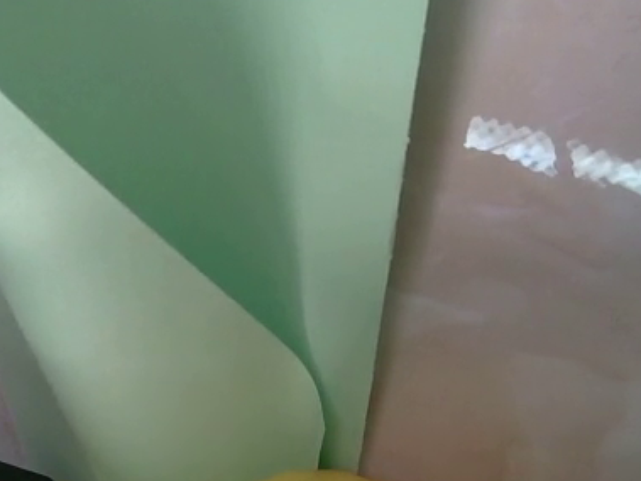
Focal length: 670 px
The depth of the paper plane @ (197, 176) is 3.5 inches.
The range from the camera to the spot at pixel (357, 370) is 3.4 inches.
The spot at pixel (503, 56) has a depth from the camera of 2.8 inches.
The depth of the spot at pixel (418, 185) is 3.1 inches.
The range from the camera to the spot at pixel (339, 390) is 3.4 inches.
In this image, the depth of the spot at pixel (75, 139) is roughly 3.3 inches.
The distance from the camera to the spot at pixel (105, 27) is 3.4 inches.
